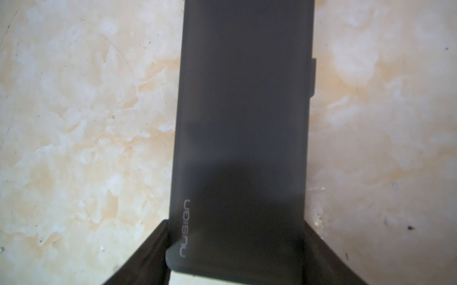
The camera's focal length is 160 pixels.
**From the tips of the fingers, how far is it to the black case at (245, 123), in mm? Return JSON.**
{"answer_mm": 60}

